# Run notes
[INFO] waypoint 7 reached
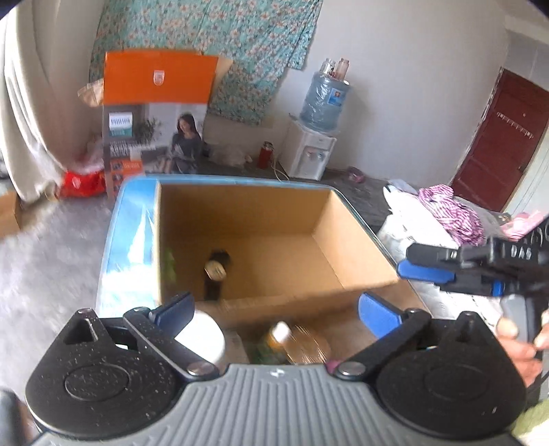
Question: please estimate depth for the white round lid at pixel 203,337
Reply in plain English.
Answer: Seen from the camera, the white round lid at pixel 203,337 lies at a depth of 0.211 m.

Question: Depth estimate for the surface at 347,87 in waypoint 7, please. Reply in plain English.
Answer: Along the camera's viewing axis, the surface at 347,87 in waypoint 7 is 1.416 m out.

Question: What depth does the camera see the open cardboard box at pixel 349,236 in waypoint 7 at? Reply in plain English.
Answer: The camera is separated from the open cardboard box at pixel 349,236 in waypoint 7 by 0.432 m.

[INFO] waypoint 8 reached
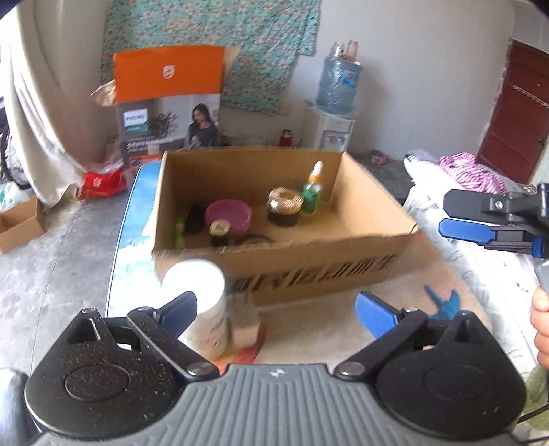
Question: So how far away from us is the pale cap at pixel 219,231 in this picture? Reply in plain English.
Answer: The scene depth at the pale cap at pixel 219,231 is 0.296 m.

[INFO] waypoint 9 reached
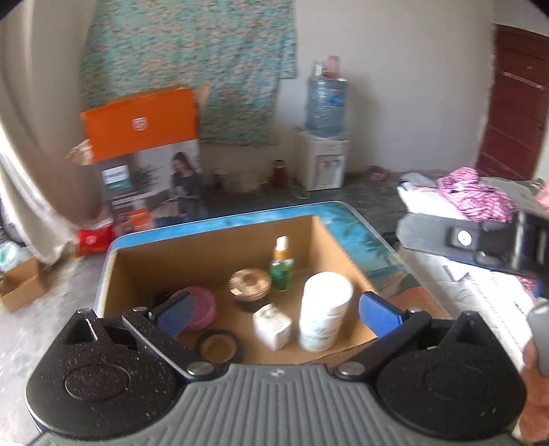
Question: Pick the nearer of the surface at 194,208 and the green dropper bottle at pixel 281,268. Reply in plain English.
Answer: Between the surface at 194,208 and the green dropper bottle at pixel 281,268, the one more in the foreground is the green dropper bottle at pixel 281,268.

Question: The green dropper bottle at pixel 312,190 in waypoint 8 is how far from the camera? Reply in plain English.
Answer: Seen from the camera, the green dropper bottle at pixel 312,190 in waypoint 8 lies at a depth of 0.444 m.

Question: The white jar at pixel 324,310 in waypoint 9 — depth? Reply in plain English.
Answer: Along the camera's viewing axis, the white jar at pixel 324,310 in waypoint 9 is 0.269 m out.

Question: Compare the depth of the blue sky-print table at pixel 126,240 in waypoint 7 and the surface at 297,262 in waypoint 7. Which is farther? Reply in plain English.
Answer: Of the two, the blue sky-print table at pixel 126,240 in waypoint 7 and the surface at 297,262 in waypoint 7, the farther is the surface at 297,262 in waypoint 7.

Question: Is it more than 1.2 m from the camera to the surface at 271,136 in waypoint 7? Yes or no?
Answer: Yes

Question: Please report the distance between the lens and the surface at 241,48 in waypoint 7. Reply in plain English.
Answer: The surface at 241,48 in waypoint 7 appears at a camera distance of 1.298 m.

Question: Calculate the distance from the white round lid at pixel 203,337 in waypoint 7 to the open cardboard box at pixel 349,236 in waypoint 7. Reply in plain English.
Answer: The vector from the white round lid at pixel 203,337 in waypoint 7 to the open cardboard box at pixel 349,236 in waypoint 7 has a length of 0.306 m.

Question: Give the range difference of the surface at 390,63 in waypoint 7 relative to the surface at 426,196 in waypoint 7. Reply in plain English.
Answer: The surface at 390,63 in waypoint 7 is more remote from the camera than the surface at 426,196 in waypoint 7 by 0.819 m.

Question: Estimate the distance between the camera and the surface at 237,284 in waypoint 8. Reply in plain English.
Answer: The depth of the surface at 237,284 in waypoint 8 is 0.267 m.

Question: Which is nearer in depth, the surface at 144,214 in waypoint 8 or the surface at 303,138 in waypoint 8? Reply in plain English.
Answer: The nearer to the camera, of the surface at 144,214 in waypoint 8 and the surface at 303,138 in waypoint 8, is the surface at 144,214 in waypoint 8.

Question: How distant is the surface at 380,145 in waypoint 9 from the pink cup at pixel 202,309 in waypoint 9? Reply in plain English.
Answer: The actual distance between the pink cup at pixel 202,309 in waypoint 9 and the surface at 380,145 in waypoint 9 is close to 1.992 m.

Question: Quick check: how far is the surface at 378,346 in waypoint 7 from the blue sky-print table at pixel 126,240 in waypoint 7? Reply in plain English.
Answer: The distance from the surface at 378,346 in waypoint 7 to the blue sky-print table at pixel 126,240 in waypoint 7 is 0.444 m.

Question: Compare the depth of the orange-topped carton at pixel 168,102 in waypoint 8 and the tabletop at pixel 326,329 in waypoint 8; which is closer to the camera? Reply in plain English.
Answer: When the orange-topped carton at pixel 168,102 in waypoint 8 and the tabletop at pixel 326,329 in waypoint 8 are compared by distance to the camera, the closer is the tabletop.

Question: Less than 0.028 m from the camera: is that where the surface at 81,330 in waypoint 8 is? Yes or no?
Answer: No

